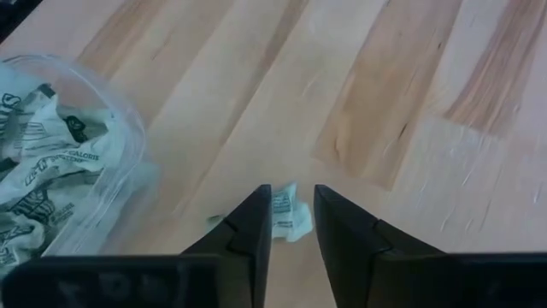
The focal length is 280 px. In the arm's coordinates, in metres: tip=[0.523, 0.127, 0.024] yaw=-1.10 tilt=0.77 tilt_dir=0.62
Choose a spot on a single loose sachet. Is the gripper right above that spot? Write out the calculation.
Single loose sachet: pixel (287, 213)
Where the gripper would land: (300, 209)
Error right in the image ≈ -0.005 m
Error up in the image ≈ -0.002 m
Image right, in the arm's axes = (cos(yaw), sin(yaw)) = (cos(-1.10), sin(-1.10)) = (0.454, -0.891)
Image up, in the arm's axes = (-sin(yaw), cos(yaw)) = (0.891, 0.454)
Move = error right × image right + error up × image up = -0.005 × (0.454, -0.891) + (-0.002) × (0.891, 0.454) = (-0.004, 0.004) m
New position = tip + move = (0.523, 0.127) + (-0.004, 0.004) = (0.519, 0.131) m
Distance to move = √((-0.004)² + 0.004²) = 0.006 m
Lined up (within 0.02 m)? 0.006 < 0.02, so yes
